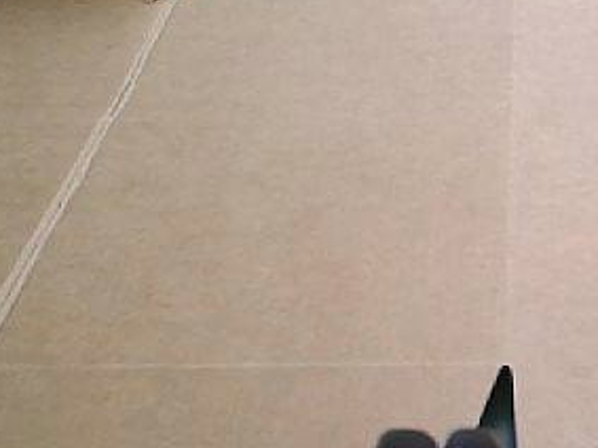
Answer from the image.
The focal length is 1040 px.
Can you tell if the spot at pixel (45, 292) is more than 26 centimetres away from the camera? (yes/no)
yes

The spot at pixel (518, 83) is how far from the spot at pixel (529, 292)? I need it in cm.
14.2 centimetres

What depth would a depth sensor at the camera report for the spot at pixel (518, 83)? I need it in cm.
47.8 centimetres

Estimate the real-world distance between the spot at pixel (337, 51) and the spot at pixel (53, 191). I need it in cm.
15.5 centimetres

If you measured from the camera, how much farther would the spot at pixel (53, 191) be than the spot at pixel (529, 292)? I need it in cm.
7.4 centimetres

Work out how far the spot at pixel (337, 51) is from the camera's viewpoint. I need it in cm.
51.4 centimetres

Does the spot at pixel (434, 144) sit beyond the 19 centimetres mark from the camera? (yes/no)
yes

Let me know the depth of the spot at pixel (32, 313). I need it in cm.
38.7 centimetres

